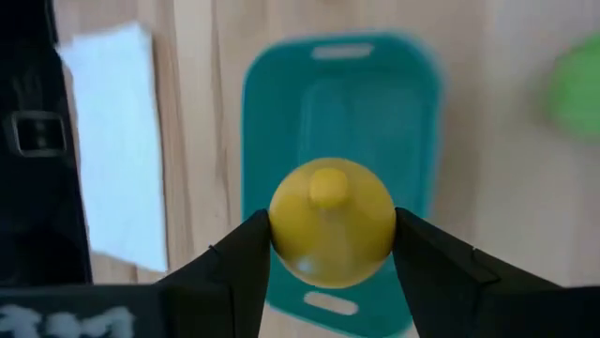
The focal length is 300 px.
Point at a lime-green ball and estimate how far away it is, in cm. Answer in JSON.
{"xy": [577, 84], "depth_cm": 12.7}
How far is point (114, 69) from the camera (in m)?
0.298
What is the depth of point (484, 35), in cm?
16.5
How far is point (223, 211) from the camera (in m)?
0.270
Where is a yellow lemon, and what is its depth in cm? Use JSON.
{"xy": [330, 221], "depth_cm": 8.8}
